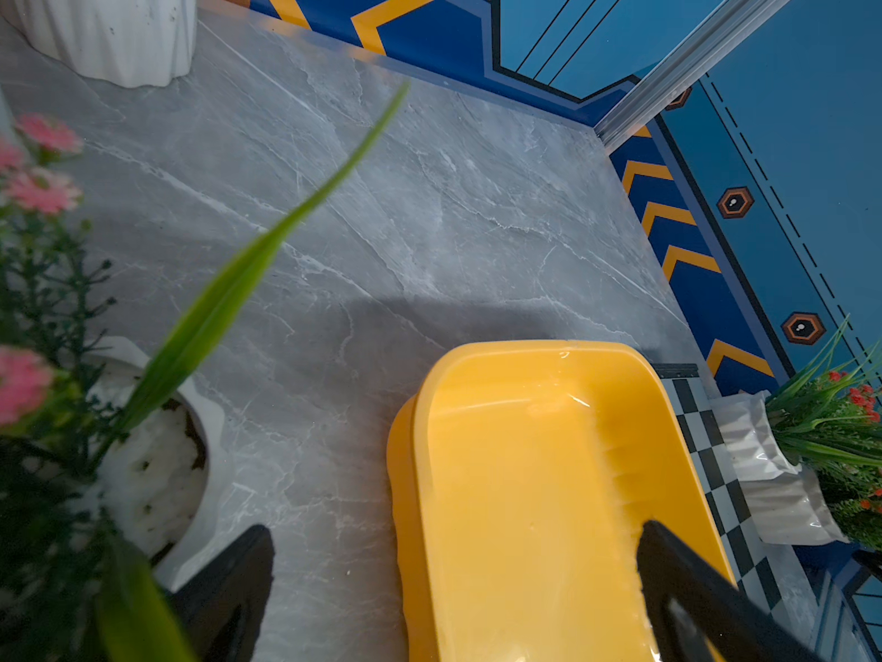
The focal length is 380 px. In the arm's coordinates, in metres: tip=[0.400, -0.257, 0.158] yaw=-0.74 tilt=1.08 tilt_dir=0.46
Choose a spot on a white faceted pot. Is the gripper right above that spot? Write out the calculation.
White faceted pot: at (124, 43)
Going straight down, the gripper lands at: (305, 544)
Gap right in the image ≈ -0.149 m
Gap up in the image ≈ 0.227 m
Image right, in the arm's axes = (cos(yaw), sin(yaw)) = (cos(-0.74), sin(-0.74)) = (0.738, -0.674)
Image up, in the arm's axes = (-sin(yaw), cos(yaw)) = (0.674, 0.738)
Move = gap right · image right + gap up · image up = -0.149 · (0.738, -0.674) + 0.227 · (0.674, 0.738) = (0.043, 0.268) m
New position = tip + move = (0.400, -0.257) + (0.043, 0.268) = (0.443, 0.011) m
Length of the move = √(0.043² + 0.268²) = 0.271 m
Lined up (within 0.02 m)? 0.271 ≥ 0.02, so no
